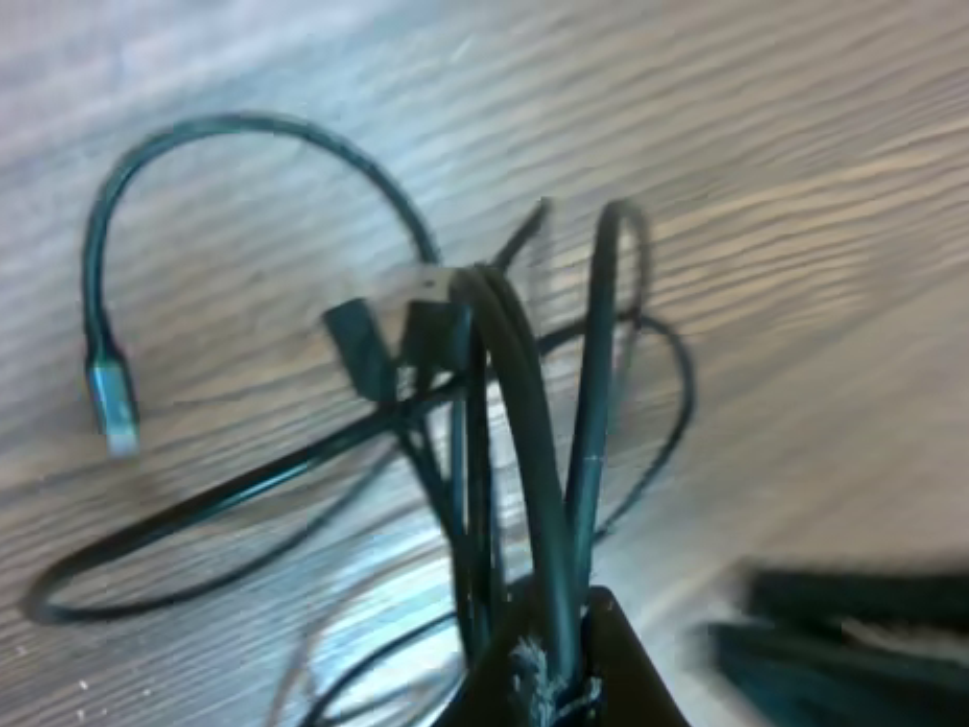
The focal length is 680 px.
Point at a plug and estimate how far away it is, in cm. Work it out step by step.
Location: (107, 368)
Opposite edges: (104, 355), (124, 455)
Span in pixels = √((124 − 104)² + (455 − 355)²) = 102 px
Real span ≈ 3.4 cm
Depth = focal length × real span / span in pixels = 680 × 3.4 / 102 = 22.7 cm
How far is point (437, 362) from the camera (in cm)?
26.0
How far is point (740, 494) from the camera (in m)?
0.327
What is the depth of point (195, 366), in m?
0.228
